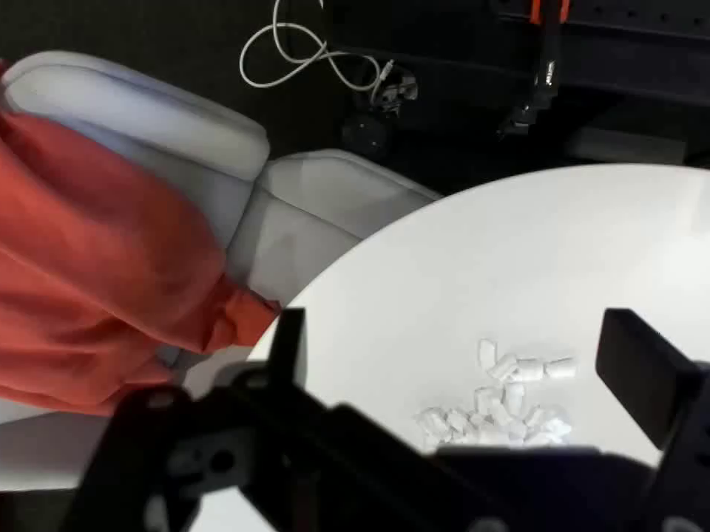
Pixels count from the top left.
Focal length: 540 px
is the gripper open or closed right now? open
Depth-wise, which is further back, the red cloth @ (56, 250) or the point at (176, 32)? The point at (176, 32).
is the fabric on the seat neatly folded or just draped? loosely draped and rumpled
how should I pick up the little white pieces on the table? Take them one at a time with a light pinch, since they're small and bunched together.
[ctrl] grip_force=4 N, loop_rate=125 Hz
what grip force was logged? 4 N
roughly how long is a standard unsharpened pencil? about 19 cm
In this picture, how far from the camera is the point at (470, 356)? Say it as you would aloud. Fifty-seven centimetres.
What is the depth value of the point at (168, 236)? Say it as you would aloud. Sixty-nine centimetres.
